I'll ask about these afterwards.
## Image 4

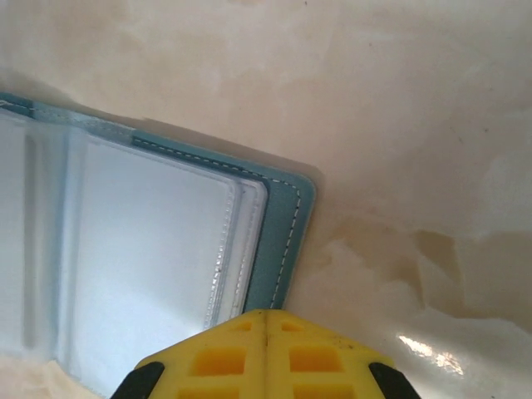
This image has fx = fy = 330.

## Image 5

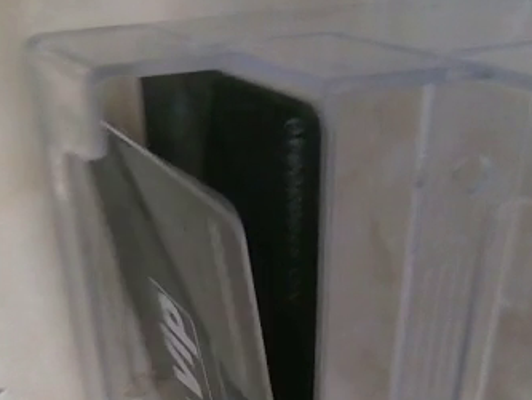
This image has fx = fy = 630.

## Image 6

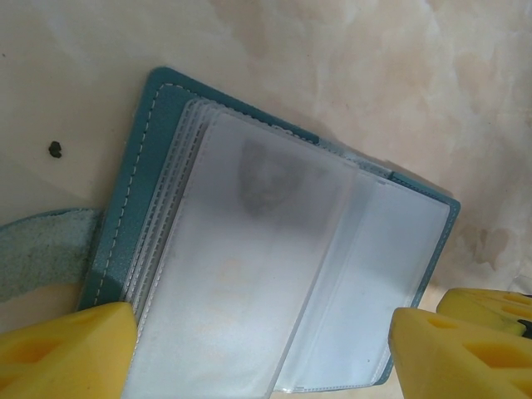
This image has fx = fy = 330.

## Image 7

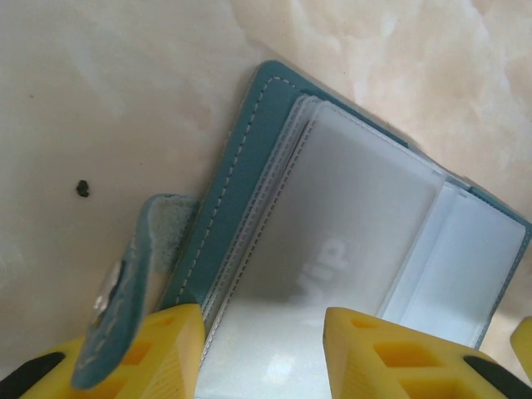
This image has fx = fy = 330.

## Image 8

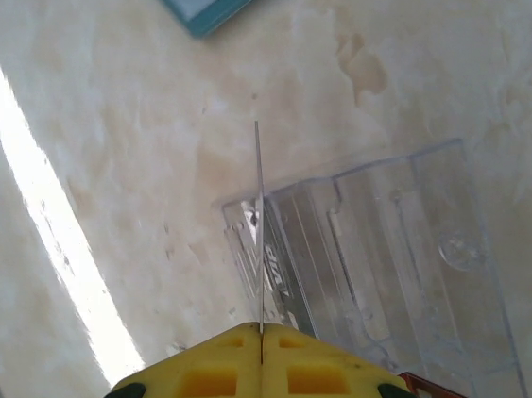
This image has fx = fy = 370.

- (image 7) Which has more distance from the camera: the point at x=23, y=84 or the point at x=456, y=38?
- The point at x=456, y=38 is farther.
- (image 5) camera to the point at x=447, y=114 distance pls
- That's 0.152 meters.
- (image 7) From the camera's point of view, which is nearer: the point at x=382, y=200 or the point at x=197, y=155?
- The point at x=197, y=155 sits closer.
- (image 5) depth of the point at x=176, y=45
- Around 0.114 meters.
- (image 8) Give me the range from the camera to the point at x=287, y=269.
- That's 0.239 meters.
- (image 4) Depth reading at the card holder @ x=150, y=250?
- Close to 0.107 meters.
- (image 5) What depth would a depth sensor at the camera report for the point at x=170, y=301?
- Roughly 0.108 meters.
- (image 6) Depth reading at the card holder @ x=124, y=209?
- Maybe 0.089 meters.
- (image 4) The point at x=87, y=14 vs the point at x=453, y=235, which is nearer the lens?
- Should be the point at x=453, y=235.
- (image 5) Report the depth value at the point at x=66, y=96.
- Roughly 0.110 meters from the viewpoint.
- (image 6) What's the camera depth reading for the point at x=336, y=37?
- The point at x=336, y=37 sits about 0.110 meters away.
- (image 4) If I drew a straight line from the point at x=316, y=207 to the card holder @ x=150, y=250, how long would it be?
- Roughly 0.056 meters.
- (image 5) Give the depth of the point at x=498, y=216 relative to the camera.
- Roughly 0.172 meters from the viewpoint.
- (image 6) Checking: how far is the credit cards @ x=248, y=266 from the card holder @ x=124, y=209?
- Estimated: 0.043 meters.
